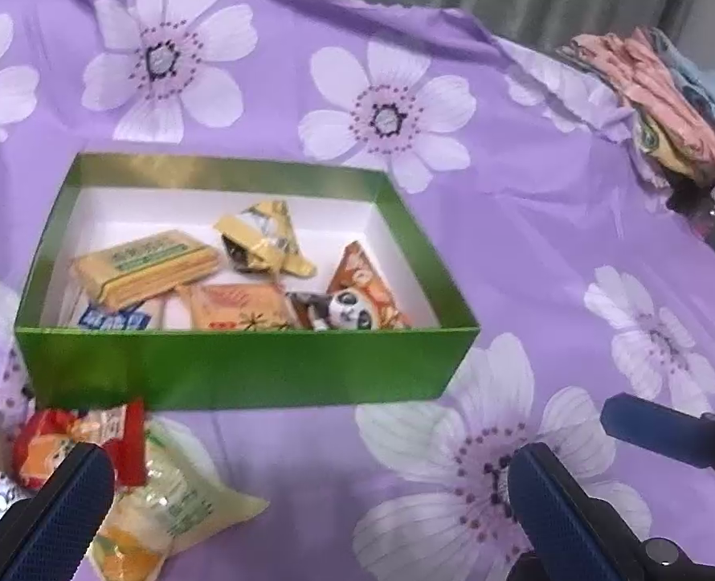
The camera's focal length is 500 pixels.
Taking depth into account, the green box at (238, 375) and the point at (250, 419) are 4 cm apart.
Of the two, the red packet at (128, 444) and the yellow wafer pack at (141, 267), the one nearest the camera is the red packet.
Of the yellow-green bag at (165, 512) and the point at (391, 370), the more distant from the viewpoint is the point at (391, 370).
In this image, the depth of the panda packet at (346, 311) is roughly 29 cm.
